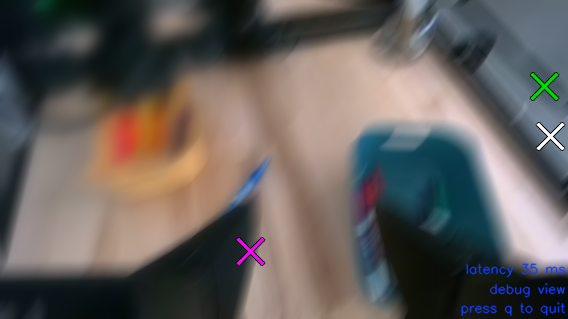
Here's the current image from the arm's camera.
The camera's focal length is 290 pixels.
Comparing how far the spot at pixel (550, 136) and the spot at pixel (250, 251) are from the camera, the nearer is the spot at pixel (250, 251).
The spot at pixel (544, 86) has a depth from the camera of 169 cm.
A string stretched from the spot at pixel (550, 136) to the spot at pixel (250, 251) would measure 198 cm.
